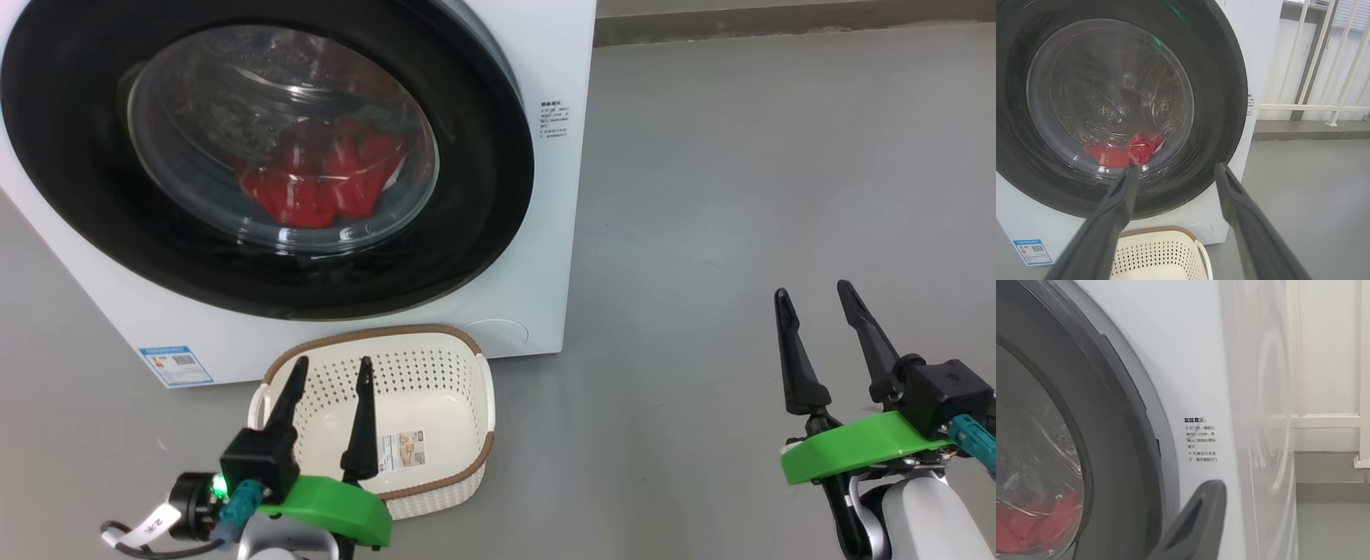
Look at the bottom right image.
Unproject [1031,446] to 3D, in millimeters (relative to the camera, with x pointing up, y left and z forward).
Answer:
(-34, 180, 571)

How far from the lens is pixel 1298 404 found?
53.32 inches

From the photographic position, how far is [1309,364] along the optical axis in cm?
130.6

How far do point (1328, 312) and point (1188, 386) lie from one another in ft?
3.248

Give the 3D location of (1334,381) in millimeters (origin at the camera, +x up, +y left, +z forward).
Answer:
(129, -470, 1289)

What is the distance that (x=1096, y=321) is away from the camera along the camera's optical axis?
0.395m

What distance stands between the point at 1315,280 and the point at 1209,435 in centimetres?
100.5

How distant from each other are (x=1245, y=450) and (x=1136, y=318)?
0.535 ft

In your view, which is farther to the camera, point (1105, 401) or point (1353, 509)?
point (1353, 509)

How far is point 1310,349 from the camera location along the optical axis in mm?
1295

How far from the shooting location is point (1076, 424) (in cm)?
42.4

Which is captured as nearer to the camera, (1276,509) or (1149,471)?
(1149,471)

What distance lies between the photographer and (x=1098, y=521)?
1.475ft

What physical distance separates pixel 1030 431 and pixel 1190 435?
9.08 inches

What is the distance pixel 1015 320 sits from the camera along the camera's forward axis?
407 mm

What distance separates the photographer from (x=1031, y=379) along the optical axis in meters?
0.512

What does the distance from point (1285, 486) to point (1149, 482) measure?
14.23 inches

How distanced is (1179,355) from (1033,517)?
0.331m

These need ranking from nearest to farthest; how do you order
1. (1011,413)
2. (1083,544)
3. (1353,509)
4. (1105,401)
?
(1105,401), (1083,544), (1011,413), (1353,509)

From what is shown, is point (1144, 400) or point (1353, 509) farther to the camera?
point (1353, 509)

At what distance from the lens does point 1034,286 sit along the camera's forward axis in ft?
1.228

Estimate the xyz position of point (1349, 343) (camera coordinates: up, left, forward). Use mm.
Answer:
(243, -501, 1242)

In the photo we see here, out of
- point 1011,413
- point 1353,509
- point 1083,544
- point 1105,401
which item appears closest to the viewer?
point 1105,401
